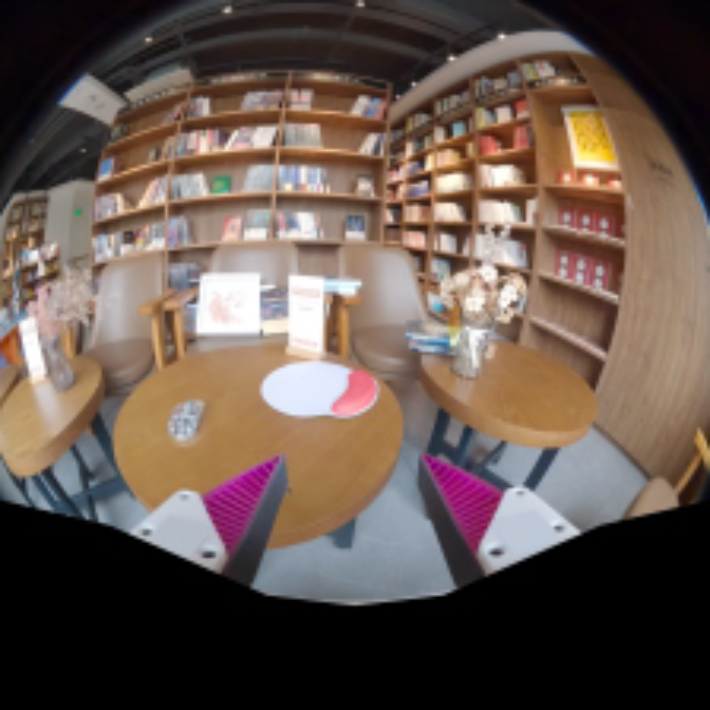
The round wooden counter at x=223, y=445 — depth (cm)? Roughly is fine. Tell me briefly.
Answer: 40 centimeters.
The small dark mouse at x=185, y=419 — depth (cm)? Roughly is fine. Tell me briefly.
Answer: 42 centimeters.
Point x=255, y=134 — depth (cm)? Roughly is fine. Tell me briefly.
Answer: 151 centimeters.
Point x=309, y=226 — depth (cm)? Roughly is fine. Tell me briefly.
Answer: 201 centimeters.
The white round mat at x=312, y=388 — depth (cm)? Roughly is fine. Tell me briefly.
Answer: 60 centimeters.
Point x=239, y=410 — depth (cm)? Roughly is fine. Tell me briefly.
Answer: 50 centimeters.
